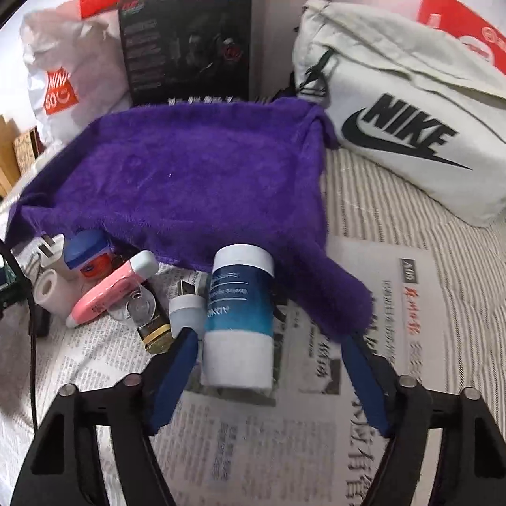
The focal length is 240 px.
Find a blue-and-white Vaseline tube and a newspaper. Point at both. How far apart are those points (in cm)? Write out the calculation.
Blue-and-white Vaseline tube: pixel (239, 325), depth ≈ 11.0 cm
Newspaper: pixel (298, 446), depth ≈ 10.5 cm
Offset in the image plane ≈ 7.6 cm
Depth offset = 11.0 - 10.5 = 0.5 cm
Total distance = √(offset in the image plane² + depth offset²) = √(7.6² + 0.5²) = 7.6 cm
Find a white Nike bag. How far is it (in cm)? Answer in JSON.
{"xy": [406, 97], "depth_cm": 16.2}
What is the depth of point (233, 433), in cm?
10.9
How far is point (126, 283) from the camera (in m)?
0.130
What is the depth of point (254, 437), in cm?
10.8
